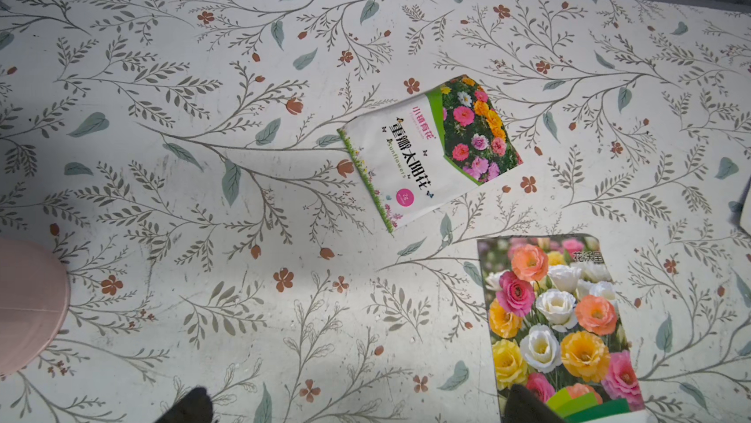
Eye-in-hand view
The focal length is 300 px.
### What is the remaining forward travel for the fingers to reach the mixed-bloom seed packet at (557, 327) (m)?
0.124

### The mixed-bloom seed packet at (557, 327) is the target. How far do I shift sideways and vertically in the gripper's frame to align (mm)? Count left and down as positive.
[-169, 88]

